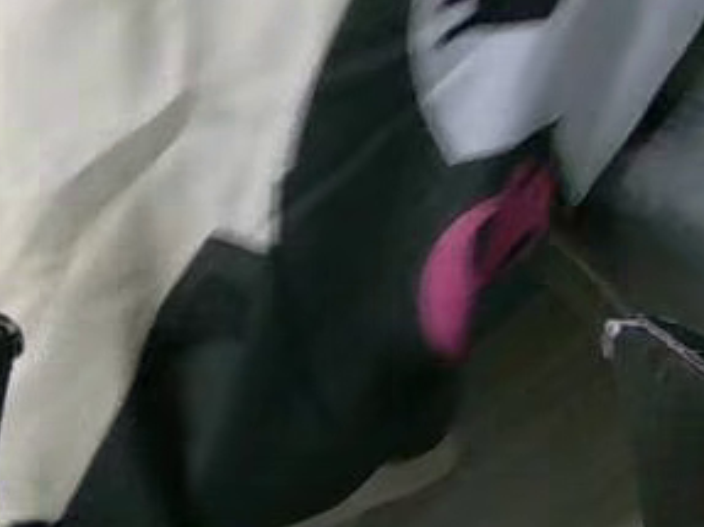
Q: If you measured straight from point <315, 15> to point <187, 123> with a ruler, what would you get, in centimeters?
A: Looks like 2.5 cm.
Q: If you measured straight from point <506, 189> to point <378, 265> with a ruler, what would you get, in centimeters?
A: Looks like 2.4 cm.
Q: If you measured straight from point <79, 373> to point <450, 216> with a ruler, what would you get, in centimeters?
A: Looks like 6.4 cm.
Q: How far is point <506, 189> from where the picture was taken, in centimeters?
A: That's 16.5 cm.
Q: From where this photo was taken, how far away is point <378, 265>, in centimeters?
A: 16.3 cm or so.
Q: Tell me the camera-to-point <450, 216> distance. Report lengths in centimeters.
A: Maybe 16.3 cm.
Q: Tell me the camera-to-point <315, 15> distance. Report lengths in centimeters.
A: Looks like 14.9 cm.
